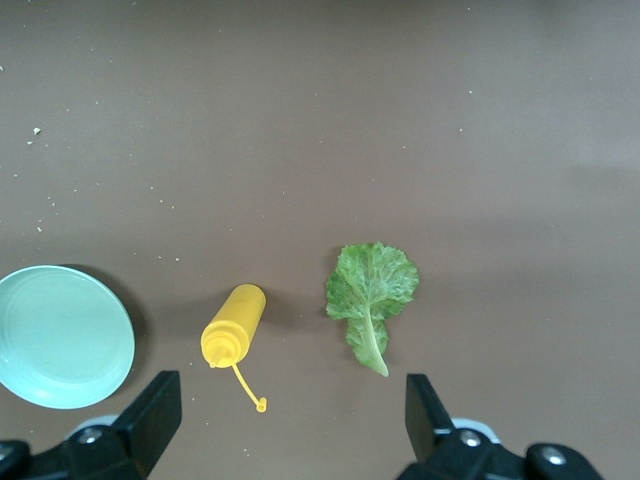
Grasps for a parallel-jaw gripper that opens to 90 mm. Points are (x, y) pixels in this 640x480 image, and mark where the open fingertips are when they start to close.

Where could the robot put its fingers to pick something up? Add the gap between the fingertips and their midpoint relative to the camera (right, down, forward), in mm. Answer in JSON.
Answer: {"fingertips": [[201, 321], [250, 365]], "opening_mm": 65, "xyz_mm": [-95, 100, 378]}

